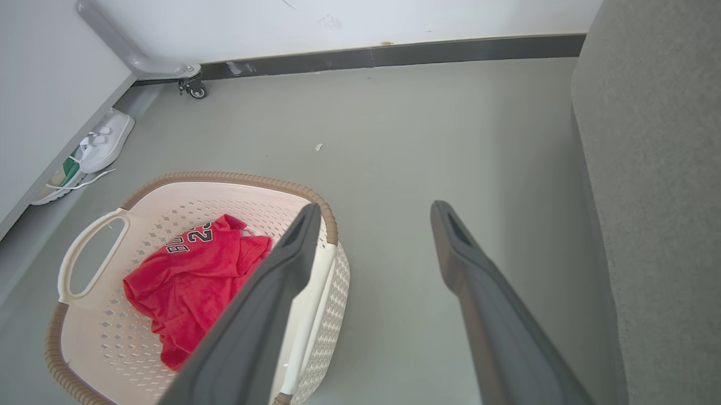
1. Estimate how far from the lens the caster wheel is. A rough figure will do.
67 centimetres
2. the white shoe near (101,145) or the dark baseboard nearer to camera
The dark baseboard
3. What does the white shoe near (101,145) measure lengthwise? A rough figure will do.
17 centimetres
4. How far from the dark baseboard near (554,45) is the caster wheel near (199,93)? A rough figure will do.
76 centimetres
